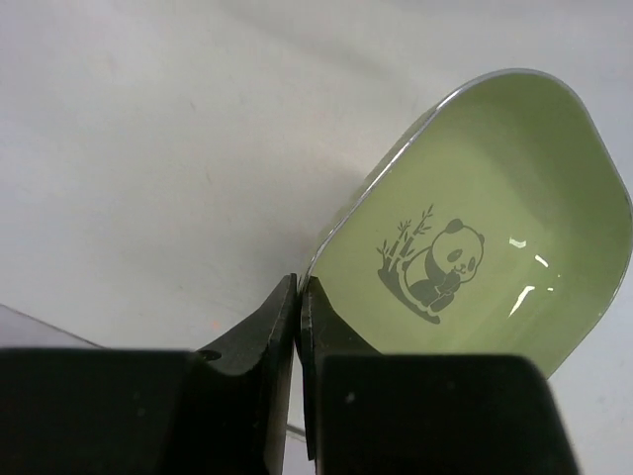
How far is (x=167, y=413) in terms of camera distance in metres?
0.034

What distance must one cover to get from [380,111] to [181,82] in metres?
0.161

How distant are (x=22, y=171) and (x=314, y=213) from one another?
0.756 ft

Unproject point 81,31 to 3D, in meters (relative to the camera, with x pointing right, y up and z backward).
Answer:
(-0.180, 0.163, -0.294)

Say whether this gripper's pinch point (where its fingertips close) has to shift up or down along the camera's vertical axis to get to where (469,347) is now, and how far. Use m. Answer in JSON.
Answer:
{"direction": "down", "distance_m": 0.042}

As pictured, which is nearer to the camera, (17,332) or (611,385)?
(17,332)

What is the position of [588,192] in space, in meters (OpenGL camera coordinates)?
(0.142, 0.027, -0.200)

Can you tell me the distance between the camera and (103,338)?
0.312 m

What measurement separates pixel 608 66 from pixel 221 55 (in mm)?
333

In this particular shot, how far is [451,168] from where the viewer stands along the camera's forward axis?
0.181 metres

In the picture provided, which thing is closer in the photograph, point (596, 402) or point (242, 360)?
point (242, 360)

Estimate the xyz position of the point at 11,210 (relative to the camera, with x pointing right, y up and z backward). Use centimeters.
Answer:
(-23.9, 2.6, -30.0)

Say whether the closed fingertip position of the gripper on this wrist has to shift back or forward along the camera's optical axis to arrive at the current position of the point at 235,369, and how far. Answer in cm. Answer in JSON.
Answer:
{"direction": "back", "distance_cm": 8.6}

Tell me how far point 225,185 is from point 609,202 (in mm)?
255

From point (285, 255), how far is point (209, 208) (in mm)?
73

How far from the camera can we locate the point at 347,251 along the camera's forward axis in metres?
0.175

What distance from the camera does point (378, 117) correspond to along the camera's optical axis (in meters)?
0.320

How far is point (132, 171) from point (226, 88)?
3.95 inches

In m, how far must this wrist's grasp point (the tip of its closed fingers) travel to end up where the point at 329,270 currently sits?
0.027

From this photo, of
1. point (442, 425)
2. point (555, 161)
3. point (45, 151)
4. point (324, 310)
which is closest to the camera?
point (442, 425)

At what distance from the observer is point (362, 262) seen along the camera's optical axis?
0.589 ft

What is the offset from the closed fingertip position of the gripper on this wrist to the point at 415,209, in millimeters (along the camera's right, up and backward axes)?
(53, 33, -32)

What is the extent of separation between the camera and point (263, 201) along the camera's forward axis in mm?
316

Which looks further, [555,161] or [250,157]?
[250,157]

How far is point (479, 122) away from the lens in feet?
0.587

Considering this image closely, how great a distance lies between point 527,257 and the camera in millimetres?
213

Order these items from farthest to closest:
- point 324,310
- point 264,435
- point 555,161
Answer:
1. point 555,161
2. point 324,310
3. point 264,435
